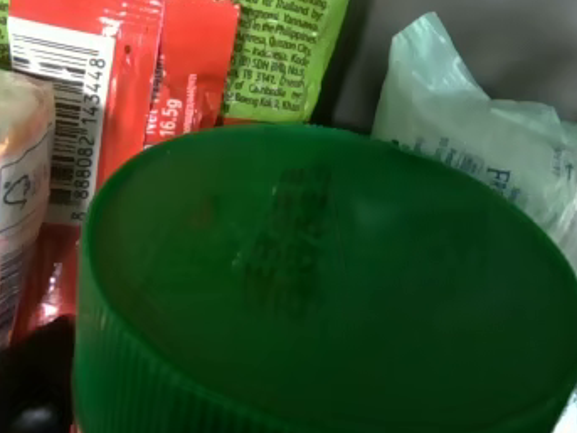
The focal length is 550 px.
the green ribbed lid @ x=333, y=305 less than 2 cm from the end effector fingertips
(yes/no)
No.

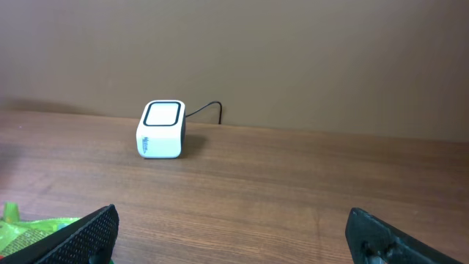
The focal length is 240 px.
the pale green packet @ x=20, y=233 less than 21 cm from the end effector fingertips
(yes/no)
No.

